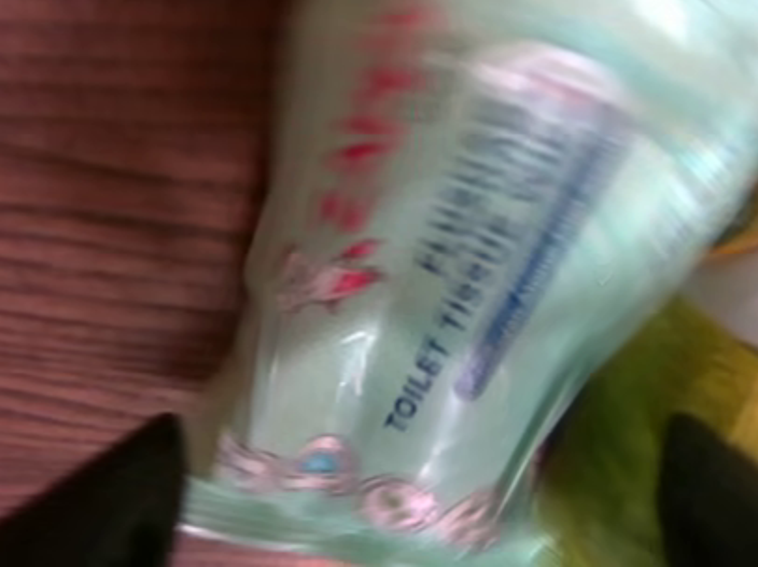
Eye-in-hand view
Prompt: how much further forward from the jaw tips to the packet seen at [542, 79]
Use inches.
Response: 0.3 inches

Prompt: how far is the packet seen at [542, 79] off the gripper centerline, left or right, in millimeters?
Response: right by 17 millimeters

